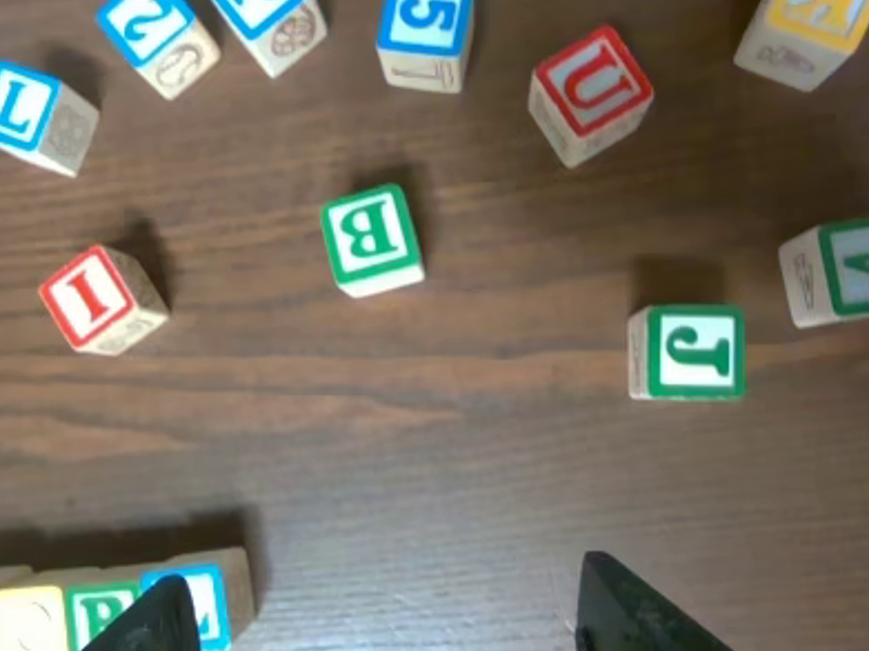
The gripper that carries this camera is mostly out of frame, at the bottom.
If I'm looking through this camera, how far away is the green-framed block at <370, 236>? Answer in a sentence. In camera coordinates, the green-framed block at <370, 236> has a depth of 25.0 cm.
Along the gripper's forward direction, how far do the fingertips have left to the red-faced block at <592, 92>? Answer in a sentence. To be level with the red-faced block at <592, 92>, the gripper must still advance 18.6 cm.
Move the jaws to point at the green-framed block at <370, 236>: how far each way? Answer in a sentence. Pointing the fingers straight at the green-framed block at <370, 236> calls for a shift of 0.0 cm right and 0.8 cm up.
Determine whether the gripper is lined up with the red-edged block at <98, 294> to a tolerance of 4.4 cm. No.
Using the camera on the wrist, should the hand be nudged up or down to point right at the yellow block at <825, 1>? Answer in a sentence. In the wrist camera frame, the gripper points at the yellow block at <825, 1> by going up.
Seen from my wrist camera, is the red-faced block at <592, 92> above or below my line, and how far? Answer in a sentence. The gripper-frame vertical offset from the gripper line to the red-faced block at <592, 92> comes out to 5.4 cm up.
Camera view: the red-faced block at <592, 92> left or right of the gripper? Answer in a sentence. Aligning the TCP with the red-faced block at <592, 92> requires a shift to the right.
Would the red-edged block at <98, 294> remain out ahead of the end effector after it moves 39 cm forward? No.
